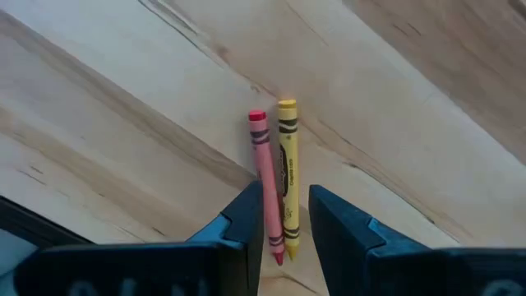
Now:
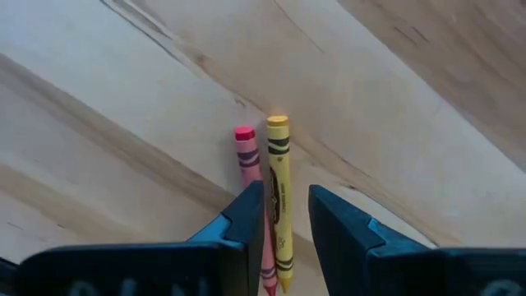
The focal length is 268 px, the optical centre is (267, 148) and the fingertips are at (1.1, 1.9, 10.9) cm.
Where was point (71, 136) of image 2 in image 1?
[110, 115]
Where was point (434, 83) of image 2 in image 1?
[427, 73]
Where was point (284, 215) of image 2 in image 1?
[292, 188]
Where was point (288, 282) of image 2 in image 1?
[295, 250]
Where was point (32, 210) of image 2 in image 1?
[78, 180]
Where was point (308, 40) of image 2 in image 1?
[315, 36]
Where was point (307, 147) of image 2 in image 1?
[313, 128]
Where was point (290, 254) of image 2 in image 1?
[297, 224]
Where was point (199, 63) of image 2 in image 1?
[220, 55]
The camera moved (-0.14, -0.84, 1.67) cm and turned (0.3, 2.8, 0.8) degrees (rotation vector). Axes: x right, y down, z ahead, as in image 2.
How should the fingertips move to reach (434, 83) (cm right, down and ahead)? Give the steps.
Match in image 1: (427, 73)
Lens distortion: small
Corrected for the turn = (427, 73) rotated by (-0.3, -2.8, -0.8) degrees = (409, 74)
Disparity in x = 409 - 434 = -25 px
Pixels from centre = 409 - 267 = 142 px
Depth = (focal length * move right - pixels from centre * move ahead) / disparity = (268 * (-0.14) - 142 * 1.67) / (-25) = (-37.52 - 237.14) / (-25) = -274.66 / (-25) = 11.0 cm
Right of the camera = (x - centre x) * depth / focal length = (434 - 267) * 11.0 / 268 = 6.9 cm
Down from the camera = (y - centre y) * depth / focal length = (83 - 148) * 11.0 / 268 = -2.7 cm
Offset = (right, down, depth) - fingertips = (6.9, -2.7, 11.0) - (1.1, 1.9, 10.9) = (5.8, -4.6, 0.1) cm
If I closed now, would that point be between the fingertips? no
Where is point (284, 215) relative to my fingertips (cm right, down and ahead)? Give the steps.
Match in image 1: (292, 188)
Lens distortion: small
Corrected for the turn = (292, 188) rotated by (-0.3, -2.8, -0.8) degrees = (279, 189)
Disparity in y = 189 - 215 = -26 px
Pixels from centre = 189 - 148 = 41 px
Depth = (focal length * move down - pixels from centre * move ahead) / disparity = (268 * (-0.84) - 41 * 1.67) / (-26) = (-225.12 - 68.47) / (-26) = -293.59 / (-26) = 11.3 cm
Right of the camera = (x - centre x) * depth / focal length = (284 - 267) * 11.3 / 268 = 0.7 cm
Down from the camera = (y - centre y) * depth / focal length = (215 - 148) * 11.3 / 268 = 2.8 cm
Offset = (right, down, depth) - fingertips = (0.7, 2.8, 11.3) - (1.1, 1.9, 10.9) = (-0.4, 0.9, 0.4) cm
If I closed now, would that point be between the fingertips? maybe
